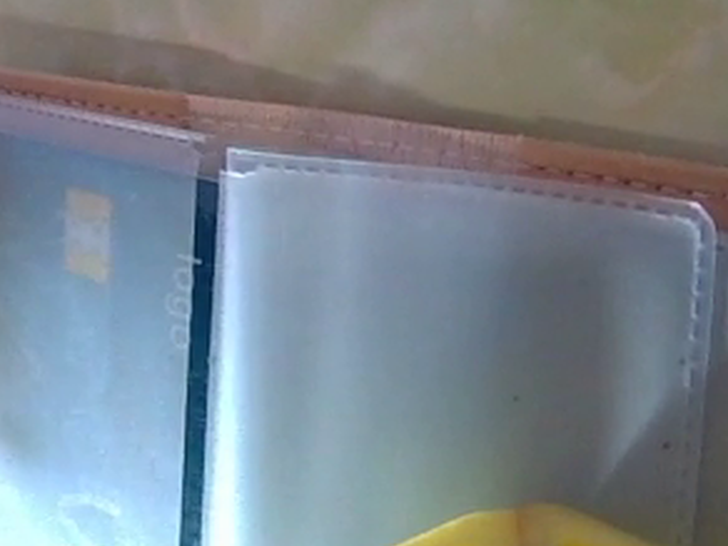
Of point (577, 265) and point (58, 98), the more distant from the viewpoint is point (58, 98).
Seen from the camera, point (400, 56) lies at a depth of 11 centimeters.
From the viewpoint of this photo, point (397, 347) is 10 centimeters away.
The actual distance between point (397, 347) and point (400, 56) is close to 3 centimeters.
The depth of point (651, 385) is 9 centimeters.
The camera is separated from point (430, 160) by 10 centimeters.
